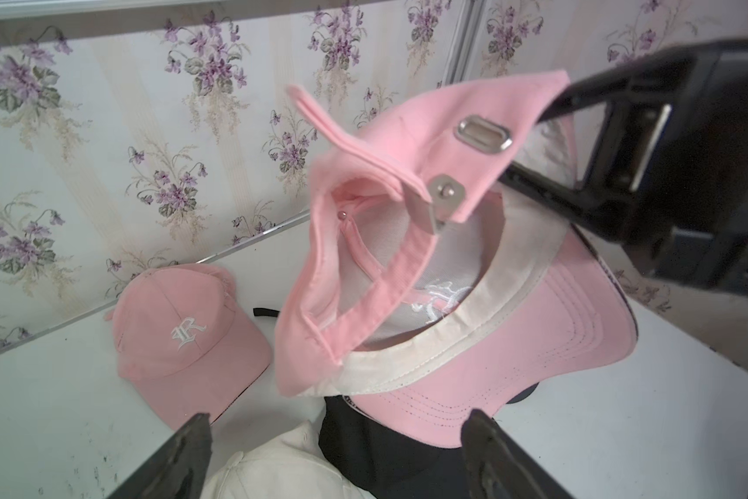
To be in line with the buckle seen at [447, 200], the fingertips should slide 43 mm right.
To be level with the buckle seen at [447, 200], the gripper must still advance 54 mm.
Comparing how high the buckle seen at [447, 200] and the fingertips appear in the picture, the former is higher.
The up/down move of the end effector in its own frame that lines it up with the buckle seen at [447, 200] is 54 mm up.
